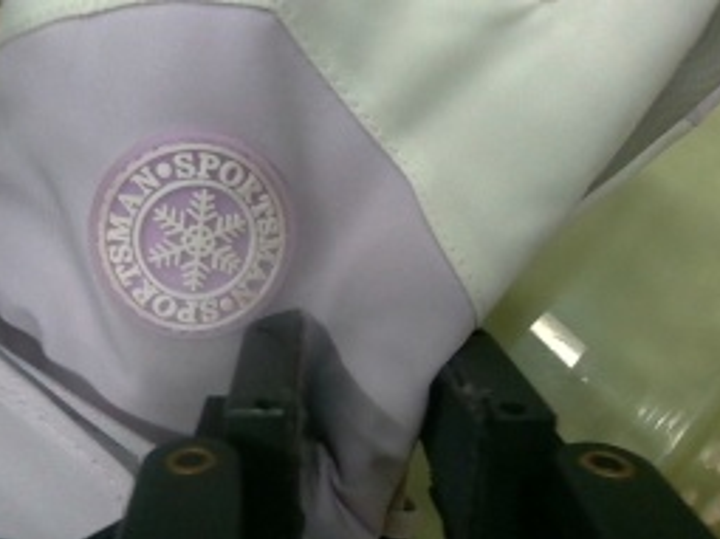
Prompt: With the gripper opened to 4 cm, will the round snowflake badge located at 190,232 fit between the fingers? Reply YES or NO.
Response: YES.

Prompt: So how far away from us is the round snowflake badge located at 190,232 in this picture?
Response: 3.6 in.

